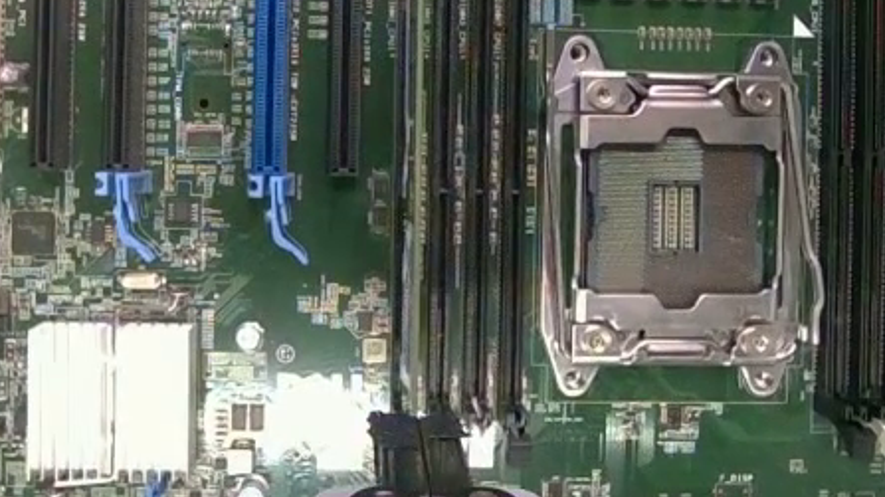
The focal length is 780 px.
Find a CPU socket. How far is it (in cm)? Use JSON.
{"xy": [674, 210], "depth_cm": 22.7}
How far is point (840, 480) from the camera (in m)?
0.231
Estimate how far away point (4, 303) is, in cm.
22.1
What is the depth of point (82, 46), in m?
0.224
